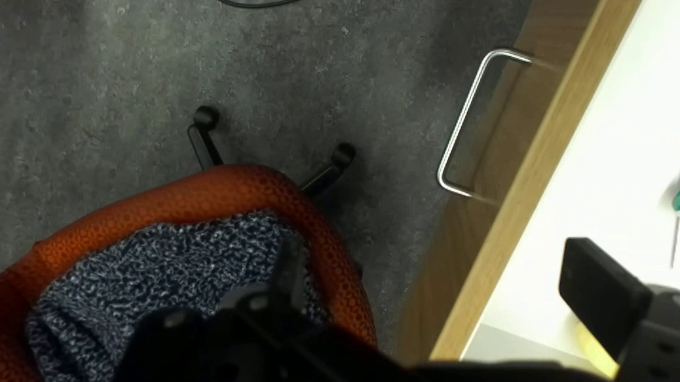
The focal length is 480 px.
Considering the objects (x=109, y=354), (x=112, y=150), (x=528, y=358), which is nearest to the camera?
(x=528, y=358)

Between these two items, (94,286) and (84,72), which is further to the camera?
(84,72)

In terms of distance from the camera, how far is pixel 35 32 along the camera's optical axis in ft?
3.941

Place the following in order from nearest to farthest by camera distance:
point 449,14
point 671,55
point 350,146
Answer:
point 671,55, point 449,14, point 350,146

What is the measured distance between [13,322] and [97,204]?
70.3 centimetres

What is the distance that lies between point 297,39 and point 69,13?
0.574m

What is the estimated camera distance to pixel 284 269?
0.134m

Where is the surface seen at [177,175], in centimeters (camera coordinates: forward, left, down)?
(127.7, 43.1, -4.1)

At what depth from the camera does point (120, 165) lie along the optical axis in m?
1.299

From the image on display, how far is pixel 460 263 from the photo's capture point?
1.074ft

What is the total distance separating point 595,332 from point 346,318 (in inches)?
24.81

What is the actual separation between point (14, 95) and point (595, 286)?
4.923 feet

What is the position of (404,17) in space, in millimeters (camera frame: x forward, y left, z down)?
(1035, -138, -372)

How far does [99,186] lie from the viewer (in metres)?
1.336

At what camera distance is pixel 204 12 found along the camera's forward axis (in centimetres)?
111.0

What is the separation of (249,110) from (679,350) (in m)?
1.139

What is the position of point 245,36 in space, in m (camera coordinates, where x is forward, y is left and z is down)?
(1.112, 0.217, -0.358)

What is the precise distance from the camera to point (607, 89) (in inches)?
13.80

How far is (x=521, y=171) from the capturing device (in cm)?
27.1

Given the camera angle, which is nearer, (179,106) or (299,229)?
(299,229)

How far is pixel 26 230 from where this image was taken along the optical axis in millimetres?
1437

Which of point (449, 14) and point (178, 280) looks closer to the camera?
point (178, 280)

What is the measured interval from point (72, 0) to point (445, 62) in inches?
35.32
